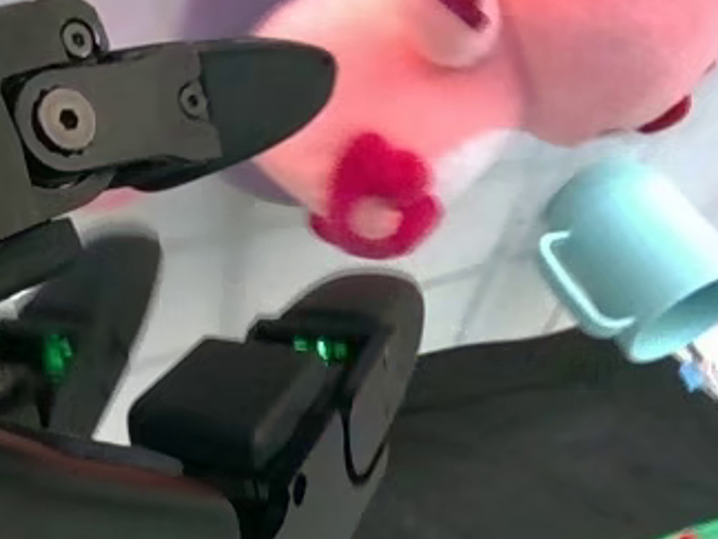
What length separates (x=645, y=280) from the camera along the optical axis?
0.47 m

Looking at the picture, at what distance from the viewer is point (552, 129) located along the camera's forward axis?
0.29 meters

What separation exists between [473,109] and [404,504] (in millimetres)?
710

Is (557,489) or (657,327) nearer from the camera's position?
(657,327)

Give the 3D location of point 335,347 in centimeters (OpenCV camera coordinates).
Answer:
(-0.4, 1.2, 12.9)

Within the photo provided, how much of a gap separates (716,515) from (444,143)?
0.93m

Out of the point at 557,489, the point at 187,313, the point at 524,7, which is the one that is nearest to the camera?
the point at 524,7

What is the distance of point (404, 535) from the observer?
893 mm

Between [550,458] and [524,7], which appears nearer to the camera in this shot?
[524,7]

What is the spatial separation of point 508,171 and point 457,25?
0.882 feet

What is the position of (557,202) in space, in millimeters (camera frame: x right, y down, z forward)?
(113, -38, 522)

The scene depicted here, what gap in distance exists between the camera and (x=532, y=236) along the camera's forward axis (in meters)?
0.55

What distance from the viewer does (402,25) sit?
0.24 metres

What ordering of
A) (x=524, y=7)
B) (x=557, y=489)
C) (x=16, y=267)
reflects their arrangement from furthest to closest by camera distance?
(x=557, y=489) → (x=524, y=7) → (x=16, y=267)

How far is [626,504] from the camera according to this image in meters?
1.00

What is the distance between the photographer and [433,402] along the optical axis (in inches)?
38.68

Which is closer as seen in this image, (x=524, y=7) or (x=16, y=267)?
(x=16, y=267)

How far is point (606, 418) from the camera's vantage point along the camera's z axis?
105.6 cm

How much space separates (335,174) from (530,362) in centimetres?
84.3

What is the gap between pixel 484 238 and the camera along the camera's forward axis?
52.8cm

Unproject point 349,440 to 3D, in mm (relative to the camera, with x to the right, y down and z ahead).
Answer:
(-2, 24, 122)

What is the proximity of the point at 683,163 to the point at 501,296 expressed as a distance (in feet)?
0.45
